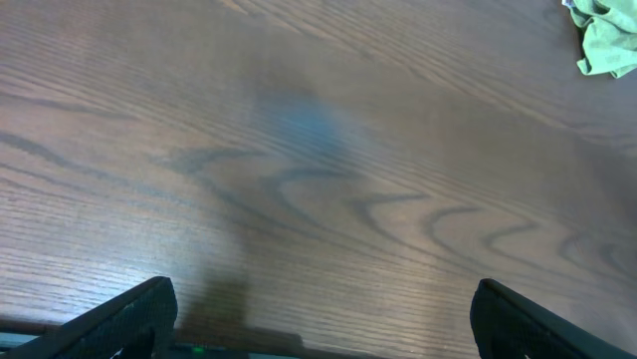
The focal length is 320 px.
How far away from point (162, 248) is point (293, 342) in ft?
0.528

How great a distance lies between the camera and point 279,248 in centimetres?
35.0

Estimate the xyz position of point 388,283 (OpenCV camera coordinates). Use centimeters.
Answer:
(7.9, 12.2, 37.9)

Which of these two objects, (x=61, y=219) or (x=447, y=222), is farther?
(x=447, y=222)

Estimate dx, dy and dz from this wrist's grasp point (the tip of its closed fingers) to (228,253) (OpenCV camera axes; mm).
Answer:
(-95, 42, 237)

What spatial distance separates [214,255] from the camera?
327 millimetres

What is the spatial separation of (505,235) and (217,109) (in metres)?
0.418

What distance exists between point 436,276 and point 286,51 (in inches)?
13.55

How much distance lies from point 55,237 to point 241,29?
0.997ft

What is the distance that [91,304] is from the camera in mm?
285

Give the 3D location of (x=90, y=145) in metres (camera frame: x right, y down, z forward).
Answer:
(-0.231, -0.035, 0.319)

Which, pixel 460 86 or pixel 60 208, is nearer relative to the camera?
pixel 60 208

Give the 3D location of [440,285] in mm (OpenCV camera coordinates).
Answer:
(147, 131, 400)

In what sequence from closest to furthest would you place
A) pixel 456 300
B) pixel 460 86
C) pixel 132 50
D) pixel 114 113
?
pixel 114 113
pixel 132 50
pixel 456 300
pixel 460 86

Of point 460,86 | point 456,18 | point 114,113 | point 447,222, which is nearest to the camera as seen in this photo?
point 114,113

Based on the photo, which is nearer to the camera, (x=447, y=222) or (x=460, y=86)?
(x=447, y=222)

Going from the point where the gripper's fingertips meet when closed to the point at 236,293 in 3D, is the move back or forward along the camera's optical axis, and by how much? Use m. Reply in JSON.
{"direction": "forward", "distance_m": 0.229}

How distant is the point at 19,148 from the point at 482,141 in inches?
21.98

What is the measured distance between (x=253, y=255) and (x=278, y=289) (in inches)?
1.73

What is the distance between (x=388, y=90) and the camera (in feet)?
1.494

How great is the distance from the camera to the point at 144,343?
8.3 centimetres

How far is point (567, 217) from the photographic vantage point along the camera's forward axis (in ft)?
1.640

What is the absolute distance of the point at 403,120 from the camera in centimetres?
44.9

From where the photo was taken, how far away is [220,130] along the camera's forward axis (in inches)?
14.35

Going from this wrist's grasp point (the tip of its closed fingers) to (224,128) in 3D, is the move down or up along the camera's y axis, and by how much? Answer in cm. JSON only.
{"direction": "up", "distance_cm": 9.2}

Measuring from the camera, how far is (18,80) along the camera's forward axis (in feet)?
1.031

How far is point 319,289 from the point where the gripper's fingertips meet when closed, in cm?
27.0
